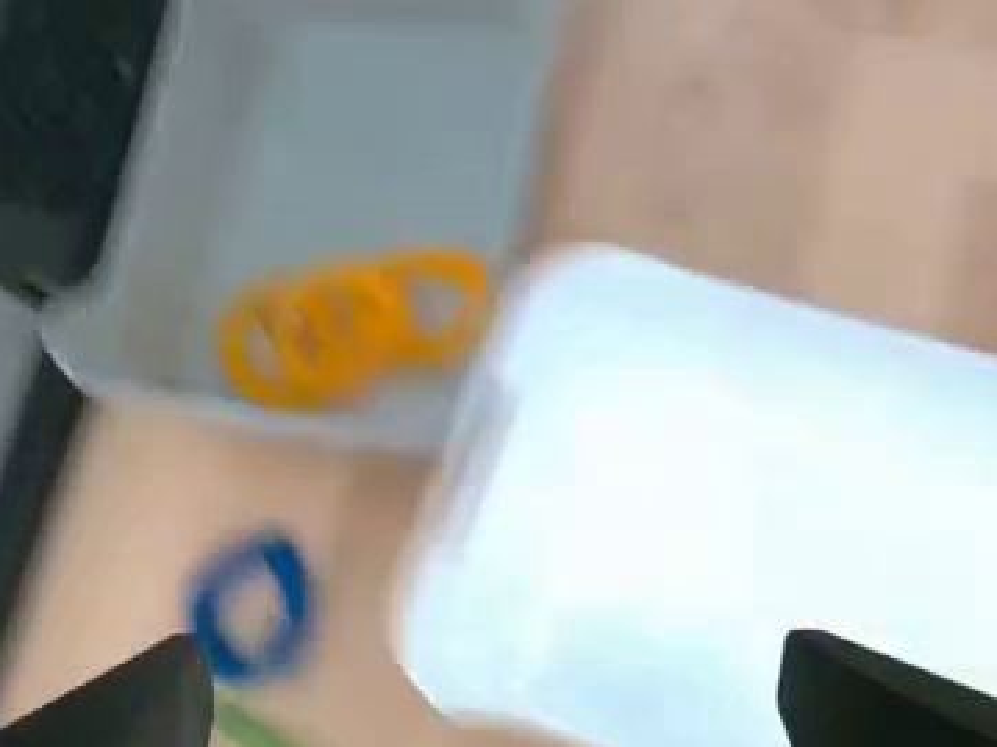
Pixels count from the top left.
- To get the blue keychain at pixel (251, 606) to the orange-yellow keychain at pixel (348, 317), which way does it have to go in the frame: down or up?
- Up.
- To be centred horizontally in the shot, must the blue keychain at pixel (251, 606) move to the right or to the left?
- Right.
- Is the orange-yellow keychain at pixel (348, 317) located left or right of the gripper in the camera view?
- Left.
